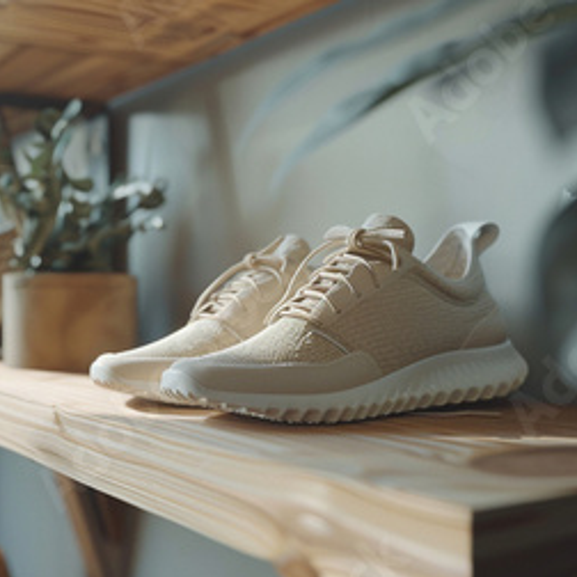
Prompt: would the wooden planter pot at x=65, y=319 be more than 2 inches across
(Y/N)
Response: Y

Prompt: Please, the length of the pair of sneakers at x=333, y=330 in inches? Just the number.
Response: 12.0

Prompt: At what distance from the camera does the white rubber sole at x=376, y=392 appear in inches? Just the number.
Response: 32.5

Prompt: Which of the wooden planter pot at x=65, y=319 or the pair of sneakers at x=333, y=330 is the shorter distance from the camera?
Response: pair of sneakers

Prompt: Give me a length estimate for the white rubber sole at x=376, y=392. In inches, please. Just the number.
Response: 10.4

